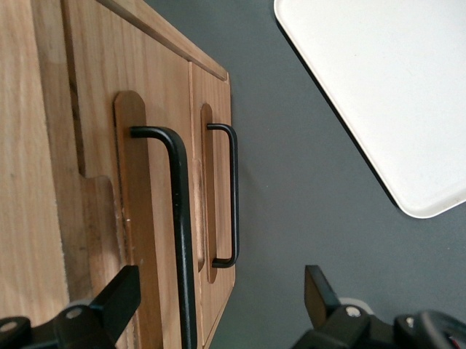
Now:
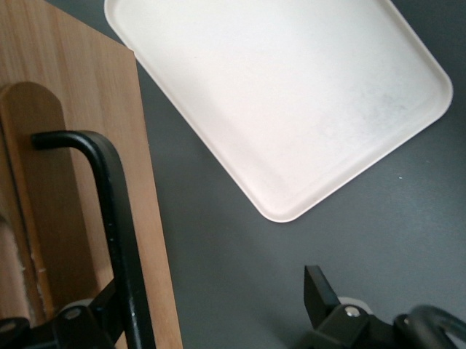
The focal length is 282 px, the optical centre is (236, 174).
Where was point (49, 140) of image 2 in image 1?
moved
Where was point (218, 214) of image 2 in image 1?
[353, 205]
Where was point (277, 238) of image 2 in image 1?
[409, 232]
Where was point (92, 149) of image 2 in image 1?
moved
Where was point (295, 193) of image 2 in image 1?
[436, 191]
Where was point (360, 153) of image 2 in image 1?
out of view
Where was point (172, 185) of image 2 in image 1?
[311, 174]
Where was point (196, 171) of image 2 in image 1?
[338, 162]
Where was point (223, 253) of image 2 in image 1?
[352, 242]
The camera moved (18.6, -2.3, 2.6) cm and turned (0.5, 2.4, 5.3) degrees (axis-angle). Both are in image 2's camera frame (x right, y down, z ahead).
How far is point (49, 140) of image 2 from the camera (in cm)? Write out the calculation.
Same point in image 1: it moved, so can't triangulate
Estimated depth ≈ 11.7 cm
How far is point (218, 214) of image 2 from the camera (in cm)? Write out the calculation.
Same point in image 1: (353, 205)
Lens distortion: small
Corrected for the turn = (353, 205) rotated by (-0.5, -2.4, -5.3) degrees = (342, 197)
Shift in x = 342 - 218 = 124 px
Pixels from centre = 342 - 236 = 106 px
Depth = (focal length · move right - pixels from centre · move ahead) / shift = (282 · 18.6 - 106 · 2.6) / 124 = (5245.2 - 275.6) / 124 = 4969.6 / 124 = 40.1 cm
